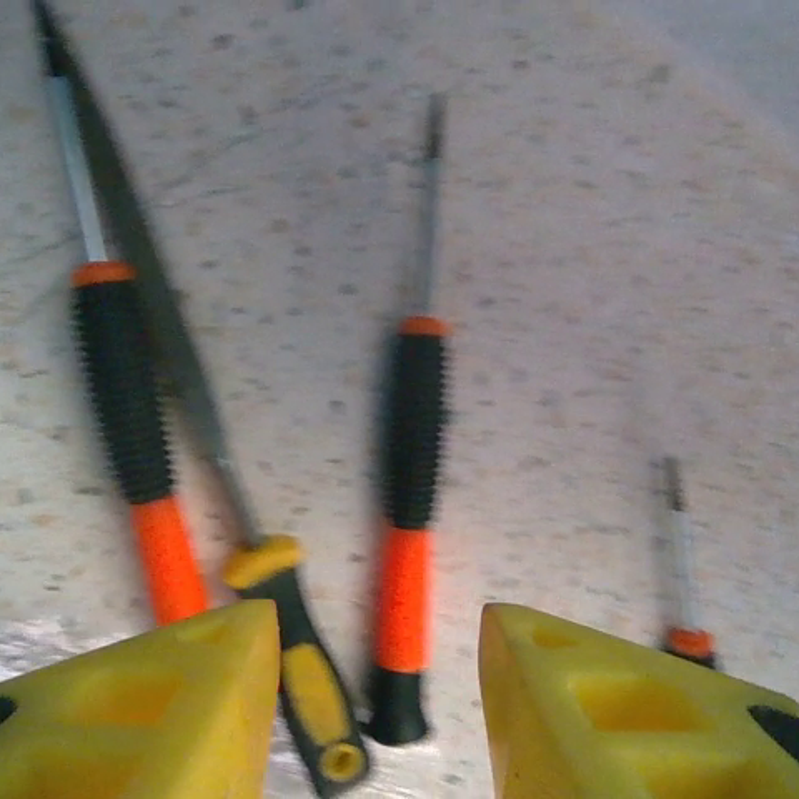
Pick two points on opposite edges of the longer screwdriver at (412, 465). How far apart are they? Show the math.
Real size: about 14.7 cm
Opposite edges: (397, 745), (434, 95)
Size in pixels = sqrt((434 - 397)^2 + (745 - 95)^2) = 651 px
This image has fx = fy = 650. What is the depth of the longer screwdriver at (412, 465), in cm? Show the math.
Distance = focal length * real size / size in pixels = 650 * 14.7 / 651 = 14.7 cm
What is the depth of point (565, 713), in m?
0.061
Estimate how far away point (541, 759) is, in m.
0.061
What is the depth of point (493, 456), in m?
0.159
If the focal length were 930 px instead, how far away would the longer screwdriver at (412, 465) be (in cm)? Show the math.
Distance = focal length * real size / size in pixels = 930 * 14.7 / 651 = 21.0 cm
